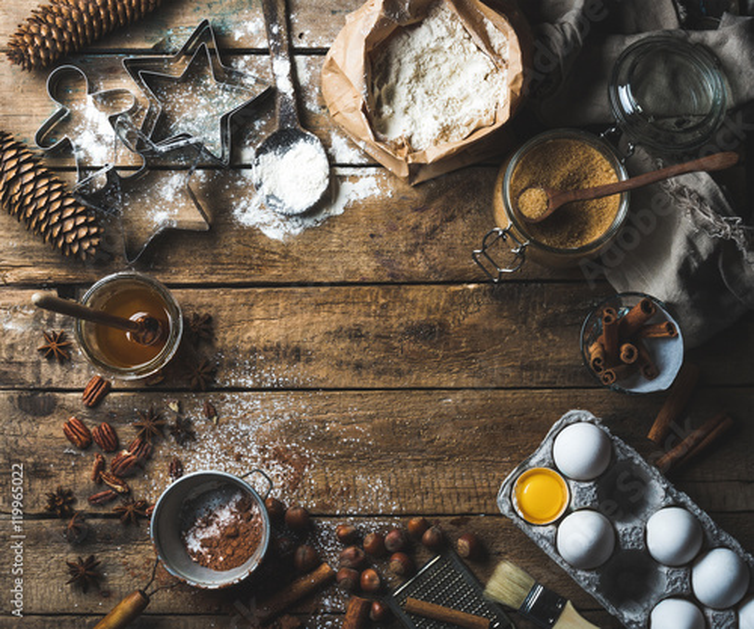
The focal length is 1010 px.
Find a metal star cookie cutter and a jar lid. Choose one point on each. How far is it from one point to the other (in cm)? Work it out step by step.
Metal star cookie cutter: at (181, 74), depth ≈ 83.5 cm
Jar lid: at (668, 94), depth ≈ 80.8 cm
Gap in the image plane ≈ 39.4 cm
Depth gap = 83.5 - 80.8 = 2.7 cm
Straight-line distance = √(gap in the image plane² + depth gap²) = √(39.4² + 2.7²) = 39.5 cm
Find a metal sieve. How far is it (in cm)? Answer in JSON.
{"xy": [180, 516], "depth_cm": 80.8}
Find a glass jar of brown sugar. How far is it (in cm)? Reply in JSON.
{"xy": [567, 220], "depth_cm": 79.6}
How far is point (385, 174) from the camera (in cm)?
84.1
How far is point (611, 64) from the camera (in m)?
0.819
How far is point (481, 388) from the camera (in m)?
0.831
